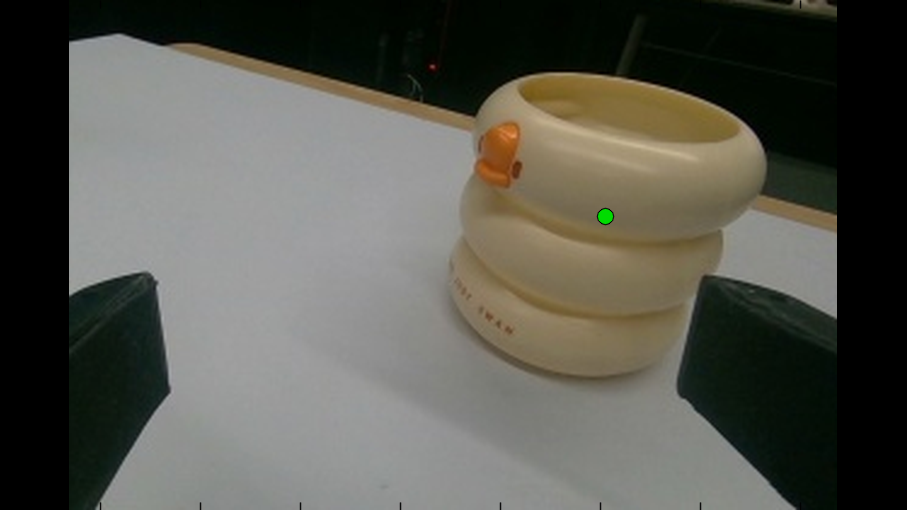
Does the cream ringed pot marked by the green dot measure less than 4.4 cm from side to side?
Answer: No.
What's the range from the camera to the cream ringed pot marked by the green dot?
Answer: 16.9 cm.
